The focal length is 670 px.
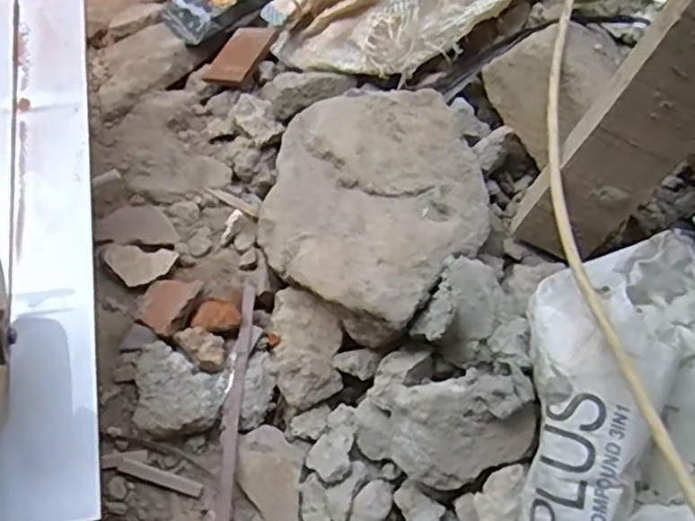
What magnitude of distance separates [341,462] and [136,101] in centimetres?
38.2

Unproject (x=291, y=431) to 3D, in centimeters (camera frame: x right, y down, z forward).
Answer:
(-4.1, 12.4, 48.4)

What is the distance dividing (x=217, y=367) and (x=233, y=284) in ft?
0.23

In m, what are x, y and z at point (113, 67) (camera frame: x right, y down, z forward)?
(-0.229, -0.188, 0.652)

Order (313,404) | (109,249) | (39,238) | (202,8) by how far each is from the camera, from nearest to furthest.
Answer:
(39,238)
(313,404)
(109,249)
(202,8)

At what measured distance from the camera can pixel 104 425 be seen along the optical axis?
0.49m

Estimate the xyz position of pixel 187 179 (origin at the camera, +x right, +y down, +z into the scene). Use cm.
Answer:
(-13.8, -7.0, 57.4)

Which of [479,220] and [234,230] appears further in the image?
[234,230]

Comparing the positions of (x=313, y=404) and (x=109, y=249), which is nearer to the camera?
(x=313, y=404)

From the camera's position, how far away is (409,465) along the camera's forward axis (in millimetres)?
424

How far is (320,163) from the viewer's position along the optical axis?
51.4 centimetres

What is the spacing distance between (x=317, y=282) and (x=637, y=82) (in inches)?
9.29

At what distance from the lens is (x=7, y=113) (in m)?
0.48

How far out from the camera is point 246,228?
55.1cm

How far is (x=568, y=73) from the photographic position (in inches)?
19.04

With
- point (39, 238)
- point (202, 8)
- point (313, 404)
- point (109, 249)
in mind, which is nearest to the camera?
point (39, 238)

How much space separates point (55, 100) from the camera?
490 millimetres

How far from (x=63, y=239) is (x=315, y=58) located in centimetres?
26.4

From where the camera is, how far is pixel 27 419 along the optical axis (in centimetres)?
40.6

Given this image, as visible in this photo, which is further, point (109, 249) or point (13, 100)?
point (109, 249)

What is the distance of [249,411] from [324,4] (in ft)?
1.14

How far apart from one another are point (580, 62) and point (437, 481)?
1.028 feet

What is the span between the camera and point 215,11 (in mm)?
676
